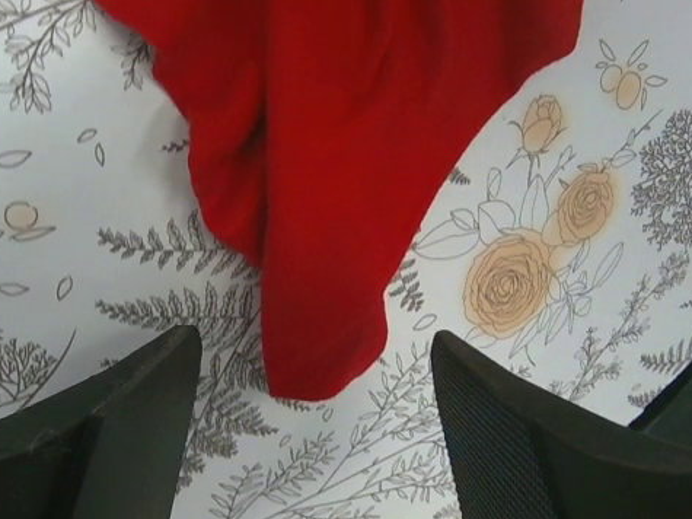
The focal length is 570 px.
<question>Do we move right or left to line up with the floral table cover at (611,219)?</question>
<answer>right</answer>
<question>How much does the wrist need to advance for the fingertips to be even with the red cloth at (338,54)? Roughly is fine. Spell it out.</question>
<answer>five centimetres</answer>
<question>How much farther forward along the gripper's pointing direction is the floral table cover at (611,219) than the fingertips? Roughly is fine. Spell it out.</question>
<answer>seven centimetres</answer>
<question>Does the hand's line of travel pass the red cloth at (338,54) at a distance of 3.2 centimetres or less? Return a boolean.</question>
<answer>false</answer>
